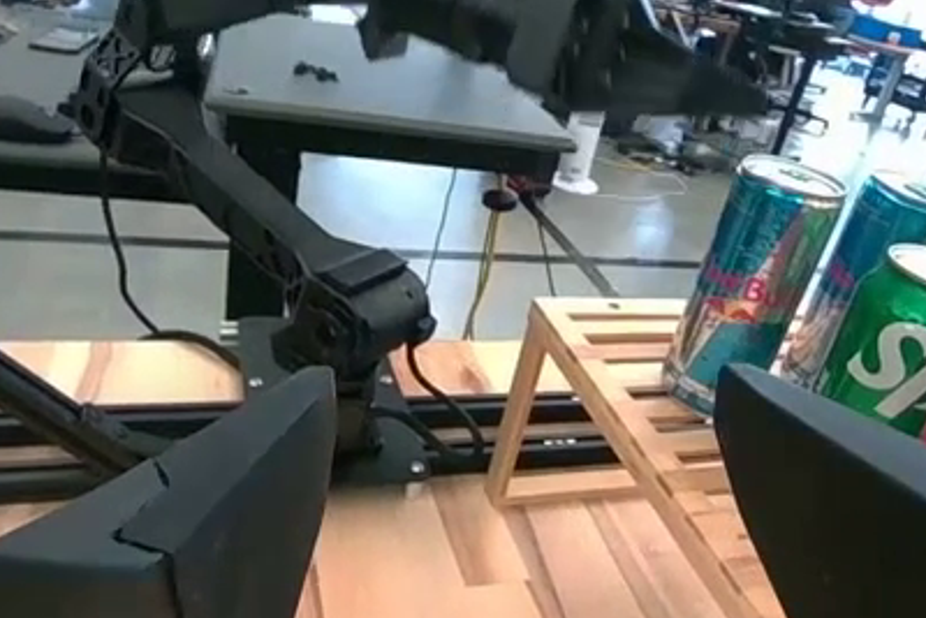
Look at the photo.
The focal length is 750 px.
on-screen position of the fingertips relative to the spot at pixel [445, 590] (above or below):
Above
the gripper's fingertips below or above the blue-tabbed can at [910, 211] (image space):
Below
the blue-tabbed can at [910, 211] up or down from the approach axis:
Down
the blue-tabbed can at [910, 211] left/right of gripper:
Right
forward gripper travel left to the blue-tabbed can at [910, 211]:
26.4 centimetres
